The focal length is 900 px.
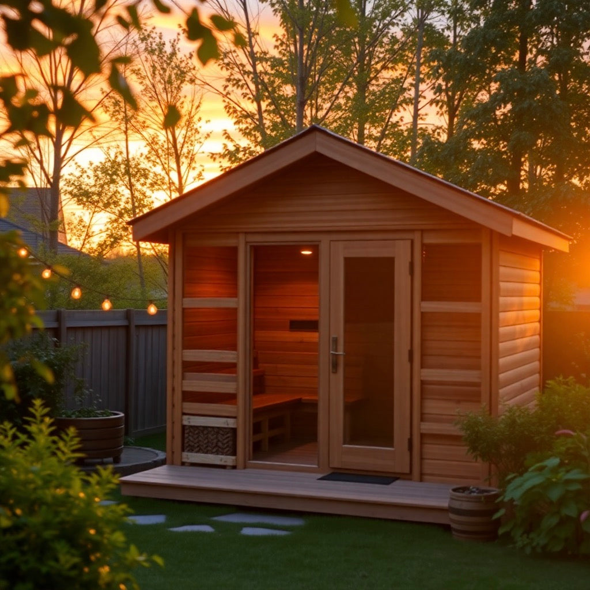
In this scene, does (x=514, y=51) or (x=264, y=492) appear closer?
(x=264, y=492)

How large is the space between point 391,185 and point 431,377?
1.75m

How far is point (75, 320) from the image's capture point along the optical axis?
10828 millimetres

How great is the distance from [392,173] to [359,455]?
2.55m

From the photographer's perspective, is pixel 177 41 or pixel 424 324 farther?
pixel 177 41

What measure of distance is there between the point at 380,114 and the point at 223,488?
18.7 m

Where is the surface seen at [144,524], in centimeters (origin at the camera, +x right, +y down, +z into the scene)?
(-120, 184, 723)

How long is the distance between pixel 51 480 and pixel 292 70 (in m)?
18.6

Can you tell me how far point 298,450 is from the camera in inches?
388

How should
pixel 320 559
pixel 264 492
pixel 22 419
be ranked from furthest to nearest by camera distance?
pixel 22 419, pixel 264 492, pixel 320 559

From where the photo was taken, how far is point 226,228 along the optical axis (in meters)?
8.73

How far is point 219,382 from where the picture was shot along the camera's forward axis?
874cm

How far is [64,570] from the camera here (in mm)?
2961

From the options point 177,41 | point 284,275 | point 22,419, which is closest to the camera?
point 22,419

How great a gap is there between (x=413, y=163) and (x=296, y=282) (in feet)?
36.1

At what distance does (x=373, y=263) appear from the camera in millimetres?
8203

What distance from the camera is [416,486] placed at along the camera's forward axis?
7.80m

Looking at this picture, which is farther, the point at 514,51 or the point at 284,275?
the point at 514,51

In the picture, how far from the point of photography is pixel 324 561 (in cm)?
621

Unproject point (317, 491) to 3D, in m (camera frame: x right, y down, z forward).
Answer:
(0.19, 1.66, 7.62)

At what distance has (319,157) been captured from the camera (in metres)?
8.46

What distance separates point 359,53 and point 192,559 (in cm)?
1963

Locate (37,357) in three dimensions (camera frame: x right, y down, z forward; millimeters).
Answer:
(-2666, 648, 9352)
